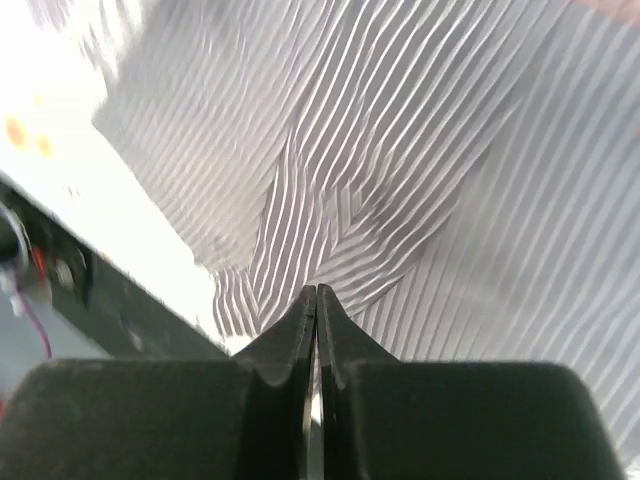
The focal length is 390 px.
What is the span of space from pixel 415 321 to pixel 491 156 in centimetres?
9.7

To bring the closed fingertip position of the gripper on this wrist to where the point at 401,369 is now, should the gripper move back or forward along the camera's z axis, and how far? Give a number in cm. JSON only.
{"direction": "back", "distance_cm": 11.6}

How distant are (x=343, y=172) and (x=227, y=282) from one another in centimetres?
12.4

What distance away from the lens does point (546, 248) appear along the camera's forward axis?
0.582ft

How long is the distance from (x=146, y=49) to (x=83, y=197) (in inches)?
5.83

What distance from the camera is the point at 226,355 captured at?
12.16 inches

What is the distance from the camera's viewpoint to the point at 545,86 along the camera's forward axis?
0.519 feet

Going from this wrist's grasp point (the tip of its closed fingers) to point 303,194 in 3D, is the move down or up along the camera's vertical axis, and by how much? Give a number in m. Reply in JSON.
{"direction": "up", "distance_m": 0.048}

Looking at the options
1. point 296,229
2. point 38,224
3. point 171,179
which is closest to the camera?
point 296,229

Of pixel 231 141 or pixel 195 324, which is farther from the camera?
pixel 195 324

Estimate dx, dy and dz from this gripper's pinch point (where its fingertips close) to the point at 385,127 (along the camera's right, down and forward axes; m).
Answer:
(0.033, -0.077, 0.044)

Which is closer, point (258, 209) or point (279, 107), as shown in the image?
point (279, 107)

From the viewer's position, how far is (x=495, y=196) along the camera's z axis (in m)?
0.180

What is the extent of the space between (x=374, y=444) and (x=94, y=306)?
0.418 m

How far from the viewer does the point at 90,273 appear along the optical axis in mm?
364

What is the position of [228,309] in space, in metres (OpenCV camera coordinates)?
(-0.068, 0.048, 0.290)

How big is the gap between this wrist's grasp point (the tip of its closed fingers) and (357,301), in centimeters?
8.9

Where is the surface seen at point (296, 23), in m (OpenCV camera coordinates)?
(-0.012, -0.112, 0.197)

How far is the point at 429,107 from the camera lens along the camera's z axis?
181mm

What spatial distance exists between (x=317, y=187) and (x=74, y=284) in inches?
11.44

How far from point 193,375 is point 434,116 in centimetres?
17.6

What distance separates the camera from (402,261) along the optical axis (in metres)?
0.213

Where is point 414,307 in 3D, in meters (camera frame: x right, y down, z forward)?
(0.052, 0.035, 0.218)

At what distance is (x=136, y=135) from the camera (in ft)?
0.906

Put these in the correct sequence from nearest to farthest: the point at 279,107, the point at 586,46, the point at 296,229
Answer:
1. the point at 586,46
2. the point at 279,107
3. the point at 296,229

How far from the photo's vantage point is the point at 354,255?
22.5cm

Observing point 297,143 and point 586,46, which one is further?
point 297,143
